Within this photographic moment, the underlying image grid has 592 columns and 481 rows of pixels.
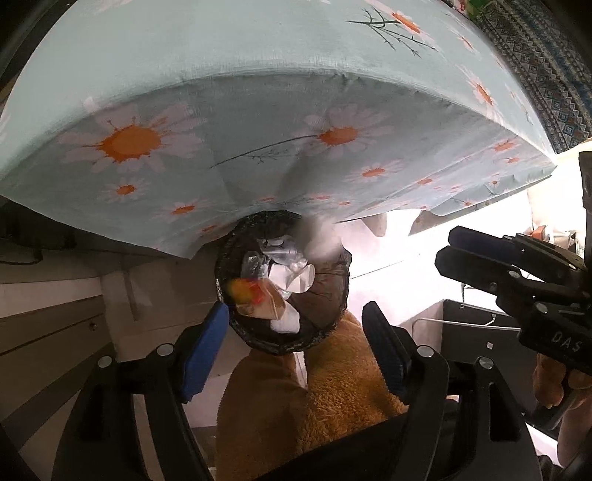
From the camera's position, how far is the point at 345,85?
0.069 metres

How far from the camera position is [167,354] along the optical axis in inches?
2.79

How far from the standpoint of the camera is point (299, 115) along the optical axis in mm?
87

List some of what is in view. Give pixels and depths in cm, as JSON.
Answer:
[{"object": "snack wrapper", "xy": [246, 291], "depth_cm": 38.8}, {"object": "daisy cloth", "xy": [259, 122], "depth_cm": 8.6}, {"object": "black bin", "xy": [283, 285], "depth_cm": 45.7}]

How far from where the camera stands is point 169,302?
778 mm

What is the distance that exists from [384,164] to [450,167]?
4.48 inches

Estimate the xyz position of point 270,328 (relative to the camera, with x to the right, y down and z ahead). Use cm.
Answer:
(-5.0, 15.1, 40.6)

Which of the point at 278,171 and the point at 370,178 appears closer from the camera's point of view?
the point at 278,171

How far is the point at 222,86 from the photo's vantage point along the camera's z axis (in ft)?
0.185

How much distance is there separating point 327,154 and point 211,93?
0.096m

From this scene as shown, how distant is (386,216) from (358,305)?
1.484 ft

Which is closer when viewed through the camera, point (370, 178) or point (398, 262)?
point (370, 178)

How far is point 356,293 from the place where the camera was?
3.349ft

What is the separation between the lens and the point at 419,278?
1.119 m

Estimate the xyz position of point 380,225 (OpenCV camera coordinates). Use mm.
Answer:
(401, -103, 1041)

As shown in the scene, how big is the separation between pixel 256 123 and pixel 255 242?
1.193ft

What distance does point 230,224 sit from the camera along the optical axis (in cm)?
37.4

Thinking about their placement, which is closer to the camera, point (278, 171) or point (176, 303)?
point (278, 171)
